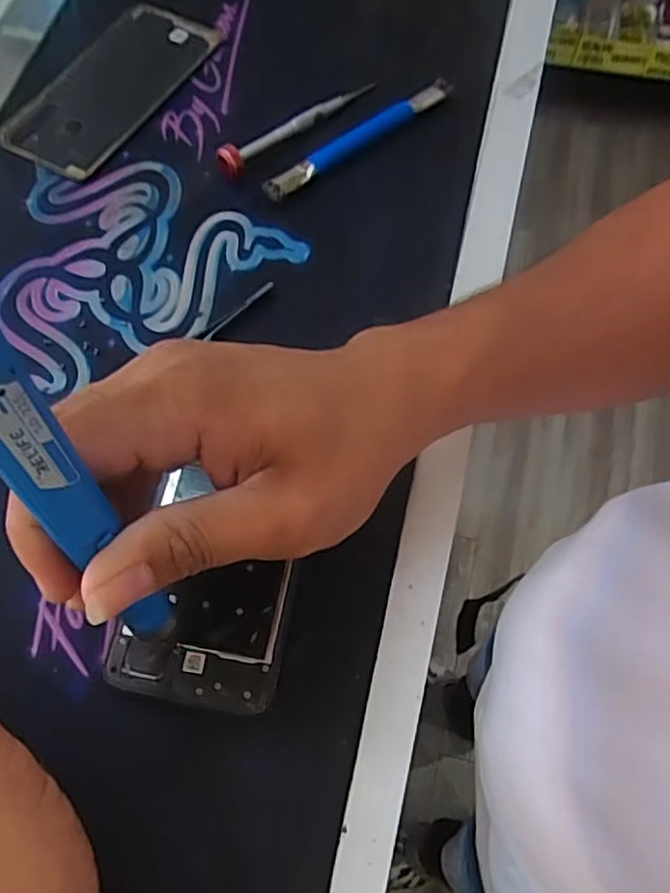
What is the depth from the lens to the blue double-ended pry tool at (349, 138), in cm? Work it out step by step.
Opposite edges: (266, 195), (447, 84)
Real size across the line of sight ≈ 12.5 cm
Size in pixels = √((447 − 266)² + (195 − 84)²) = 212 px
Focal length ≈ 660 px
Distance from the camera = focal length × real size ÷ size in pixels = 660 × 12.5 ÷ 212 = 38.9 cm
